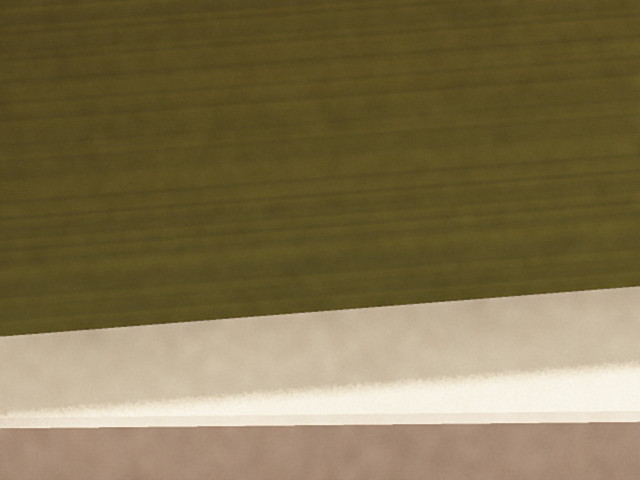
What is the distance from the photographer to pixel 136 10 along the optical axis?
1.212ft

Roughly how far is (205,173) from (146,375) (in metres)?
0.060

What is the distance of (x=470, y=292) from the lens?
16.04 inches

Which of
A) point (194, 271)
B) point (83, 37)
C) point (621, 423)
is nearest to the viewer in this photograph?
point (621, 423)

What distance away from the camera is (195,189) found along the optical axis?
0.390 m

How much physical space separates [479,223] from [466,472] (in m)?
0.082

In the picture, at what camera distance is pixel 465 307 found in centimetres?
40.3

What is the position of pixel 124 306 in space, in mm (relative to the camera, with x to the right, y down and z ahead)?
(-58, 20, 402)

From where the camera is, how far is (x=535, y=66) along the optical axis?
0.382 meters

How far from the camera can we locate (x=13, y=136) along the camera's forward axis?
38.1cm

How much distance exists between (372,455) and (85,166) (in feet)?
0.382

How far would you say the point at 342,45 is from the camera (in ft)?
1.236

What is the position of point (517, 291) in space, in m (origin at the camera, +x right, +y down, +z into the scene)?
(0.060, 0.016, 0.408)

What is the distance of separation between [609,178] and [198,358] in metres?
0.130

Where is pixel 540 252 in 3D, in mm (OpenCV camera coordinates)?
(66, 4, 404)

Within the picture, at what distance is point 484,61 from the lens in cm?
38.1

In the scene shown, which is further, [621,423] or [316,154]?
[316,154]

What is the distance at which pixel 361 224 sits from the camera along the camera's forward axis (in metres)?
0.397

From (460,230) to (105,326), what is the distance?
0.109m

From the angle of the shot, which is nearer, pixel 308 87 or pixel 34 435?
pixel 34 435

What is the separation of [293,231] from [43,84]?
8.3 cm

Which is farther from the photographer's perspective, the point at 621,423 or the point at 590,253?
the point at 590,253

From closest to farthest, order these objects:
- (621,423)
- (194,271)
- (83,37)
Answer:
(621,423) < (83,37) < (194,271)
